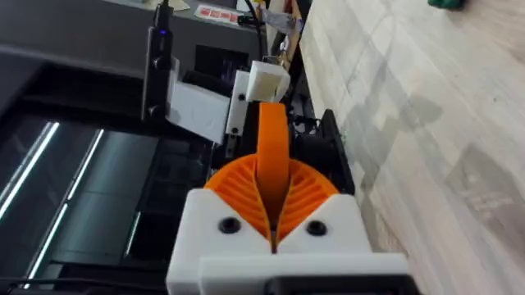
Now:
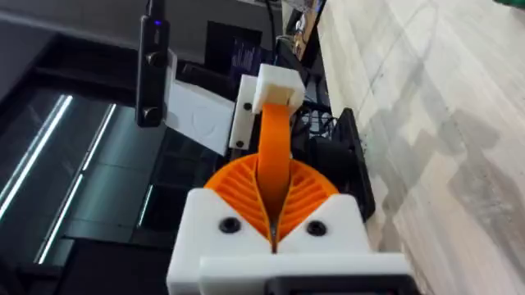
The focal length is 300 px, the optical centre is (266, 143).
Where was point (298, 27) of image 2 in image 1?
[282, 48]
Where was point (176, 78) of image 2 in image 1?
[178, 79]
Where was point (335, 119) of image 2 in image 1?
[318, 120]
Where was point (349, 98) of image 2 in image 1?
[330, 100]
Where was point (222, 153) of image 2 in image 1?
[219, 141]
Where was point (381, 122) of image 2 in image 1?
[356, 116]
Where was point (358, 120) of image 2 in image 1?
[338, 118]
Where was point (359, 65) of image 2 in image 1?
[336, 72]
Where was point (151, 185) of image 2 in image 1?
[139, 212]
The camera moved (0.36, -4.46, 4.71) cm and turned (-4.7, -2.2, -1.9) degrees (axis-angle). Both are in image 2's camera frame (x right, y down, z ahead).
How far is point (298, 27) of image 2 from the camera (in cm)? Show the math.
Same point in image 1: (282, 48)
Lens distortion: small
Without the rotation = (282, 48) rotated by (4.7, 2.2, 1.9) degrees = (298, 21)
Shift in y = 21 - 27 = -6 px, too small to triangulate
Estimated depth ≈ 161.9 cm
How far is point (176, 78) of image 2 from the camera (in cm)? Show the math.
Same point in image 1: (178, 79)
Lens distortion: small
Without the rotation = (178, 79) rotated by (4.7, 2.2, 1.9) degrees = (191, 51)
Shift in y = 51 - 78 = -27 px
Pixels from centre = 51 - 143 = -92 px
Depth = (focal length * move down - pixels from centre * move ahead) / shift = (300 * (-4.46) - (-92) * 4.71) / (-27) = (-1338 - (-433.32)) / (-27) = -904.68 / (-27) = 33.5 cm
